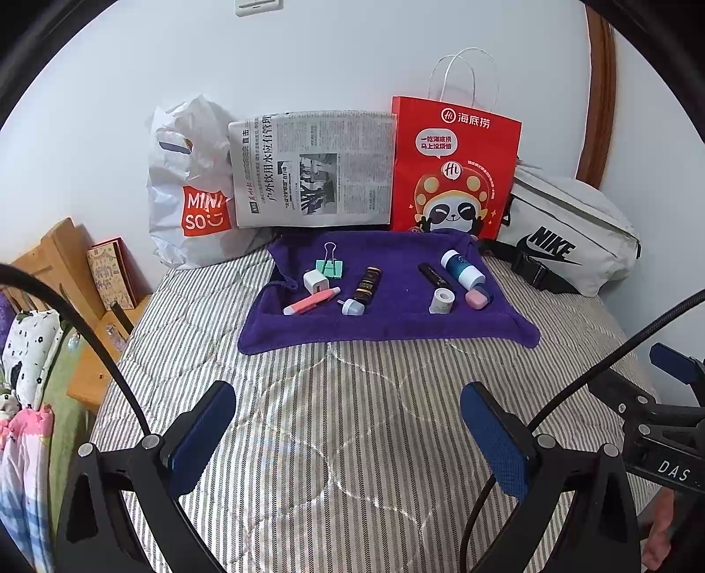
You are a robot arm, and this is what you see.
<question>Give the range difference of the pink eraser at x=478, y=298 relative to the purple cloth at x=388, y=318.</question>
<answer>~4.7 centimetres</answer>
<question>Give the range difference of the red paper bag at x=454, y=168 relative to the white tape roll at x=442, y=301.</question>
<answer>~5.8 centimetres</answer>
<question>Find the depth of the dark tube at x=368, y=284.</question>
<answer>~38.5 centimetres</answer>
<question>The grey Nike pouch at x=569, y=238 is how far from the camera?</question>
<answer>~36.6 centimetres</answer>
